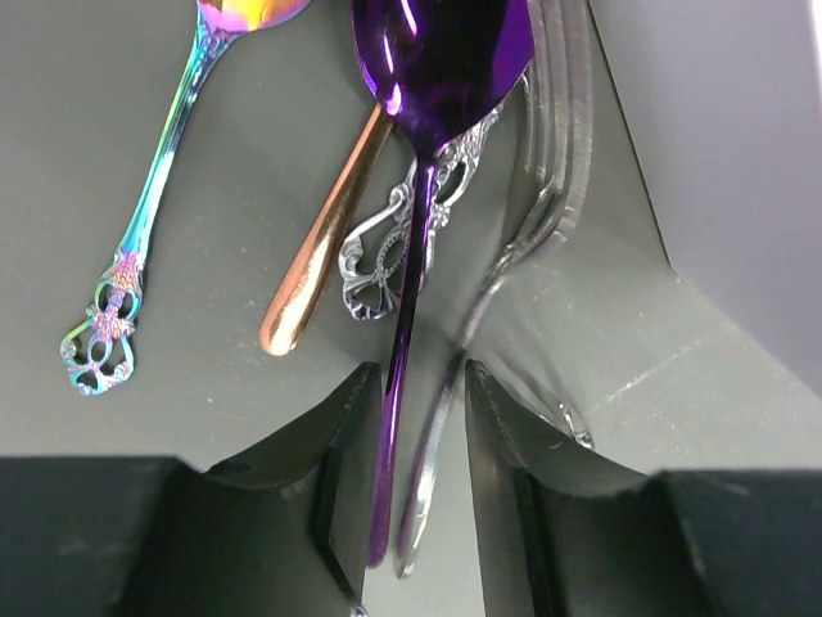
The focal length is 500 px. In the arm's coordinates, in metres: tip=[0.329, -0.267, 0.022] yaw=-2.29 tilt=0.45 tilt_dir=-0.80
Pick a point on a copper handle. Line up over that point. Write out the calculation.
Copper handle: at (289, 311)
Where the gripper would land: (420, 366)
Error right in the picture ≈ -0.037 m
Error up in the picture ≈ 0.021 m
Picture right, in the arm's axes = (cos(yaw), sin(yaw)) = (cos(-2.29), sin(-2.29)) = (-0.659, -0.752)
Picture up, in the arm's axes = (-sin(yaw), cos(yaw)) = (0.752, -0.659)
Move = error right * picture right + error up * picture up = -0.037 * (-0.659, -0.752) + 0.021 * (0.752, -0.659) = (0.040, 0.014) m
New position = tip + move = (0.329, -0.267) + (0.040, 0.014) = (0.369, -0.253) m
Distance to move = sqrt(0.040^2 + 0.014^2) = 0.042 m
Already lined up (within 0.02 m)? 0.042 >= 0.02, so no
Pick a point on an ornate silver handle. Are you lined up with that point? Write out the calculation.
Ornate silver handle: at (460, 157)
Where the gripper would land: (420, 366)
Error right in the picture ≈ 0.011 m
Error up in the picture ≈ 0.062 m
Picture right, in the arm's axes = (cos(yaw), sin(yaw)) = (cos(-2.29), sin(-2.29)) = (-0.659, -0.752)
Picture up, in the arm's axes = (-sin(yaw), cos(yaw)) = (0.752, -0.659)
Move = error right * picture right + error up * picture up = 0.011 * (-0.659, -0.752) + 0.062 * (0.752, -0.659) = (0.039, -0.049) m
New position = tip + move = (0.329, -0.267) + (0.039, -0.049) = (0.368, -0.316) m
Distance to move = sqrt(0.039^2 + (-0.049)^2) = 0.063 m
Lined up (within 0.02 m)? 0.063 >= 0.02, so no
